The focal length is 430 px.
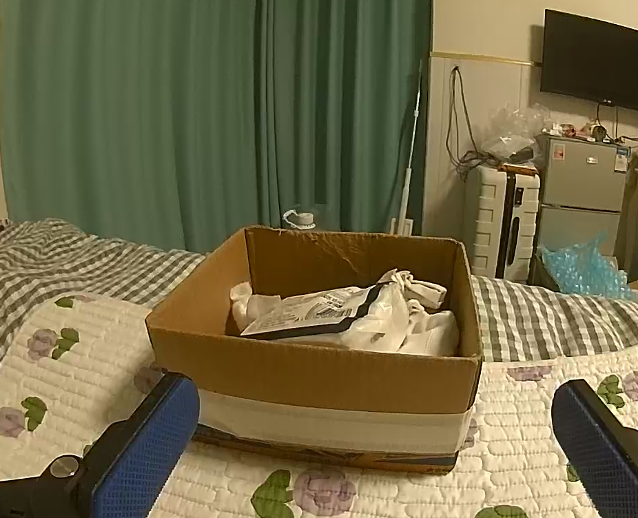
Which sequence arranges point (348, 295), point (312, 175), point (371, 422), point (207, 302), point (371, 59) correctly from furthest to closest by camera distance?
point (312, 175) > point (371, 59) > point (207, 302) > point (348, 295) > point (371, 422)

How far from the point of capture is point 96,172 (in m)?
1.169

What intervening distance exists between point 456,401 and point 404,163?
78.50 inches

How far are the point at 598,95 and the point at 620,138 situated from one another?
26.2 centimetres

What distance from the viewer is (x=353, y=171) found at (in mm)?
2212

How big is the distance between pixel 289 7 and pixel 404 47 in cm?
66.2

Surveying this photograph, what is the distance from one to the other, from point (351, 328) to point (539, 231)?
166.7 centimetres

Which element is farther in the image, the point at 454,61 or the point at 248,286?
the point at 454,61

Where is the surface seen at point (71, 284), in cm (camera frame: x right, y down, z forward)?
(-33.8, 3.4, 50.8)

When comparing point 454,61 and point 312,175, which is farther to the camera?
point 312,175

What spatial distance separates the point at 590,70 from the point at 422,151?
3.209 feet

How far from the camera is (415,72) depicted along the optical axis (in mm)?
2007

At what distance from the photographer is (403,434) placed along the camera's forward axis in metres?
0.257

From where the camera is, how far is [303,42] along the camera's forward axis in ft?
6.731

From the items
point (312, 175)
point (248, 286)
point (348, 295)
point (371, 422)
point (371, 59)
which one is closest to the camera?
point (371, 422)

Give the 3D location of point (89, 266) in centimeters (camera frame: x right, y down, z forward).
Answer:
(-36.4, 1.3, 60.1)

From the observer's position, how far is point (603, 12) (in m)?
1.519

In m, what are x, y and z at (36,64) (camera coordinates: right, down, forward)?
(-0.767, -0.499, 0.856)

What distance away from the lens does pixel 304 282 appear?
1.421 feet

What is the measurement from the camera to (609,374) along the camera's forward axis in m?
0.331

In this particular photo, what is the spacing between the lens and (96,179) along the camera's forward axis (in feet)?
3.859

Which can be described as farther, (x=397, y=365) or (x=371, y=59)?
(x=371, y=59)

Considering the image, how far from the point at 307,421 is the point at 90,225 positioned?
1178mm
